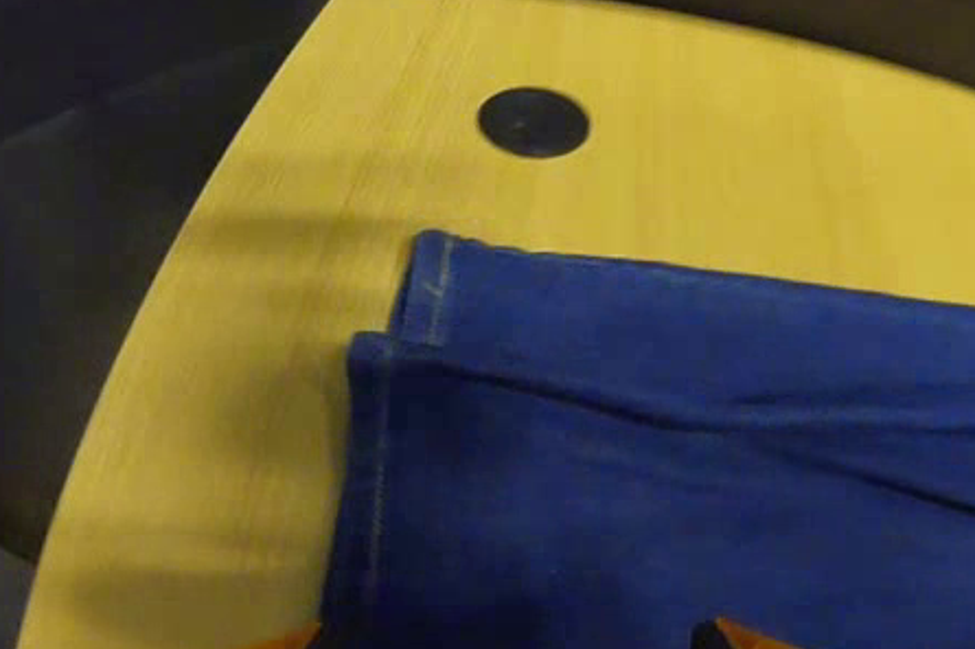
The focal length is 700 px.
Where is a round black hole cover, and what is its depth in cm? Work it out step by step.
Pixel: (535, 123)
Edges: (478, 122), (588, 122)
Apparent size = 588 - 478 = 110 px
True size: about 5.1 cm
Distance from the camera = focal length * true size / apparent size = 700 * 5.1 / 110 = 32.5 cm
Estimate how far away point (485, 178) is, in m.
0.299
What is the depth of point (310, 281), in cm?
26.4
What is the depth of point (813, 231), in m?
0.307
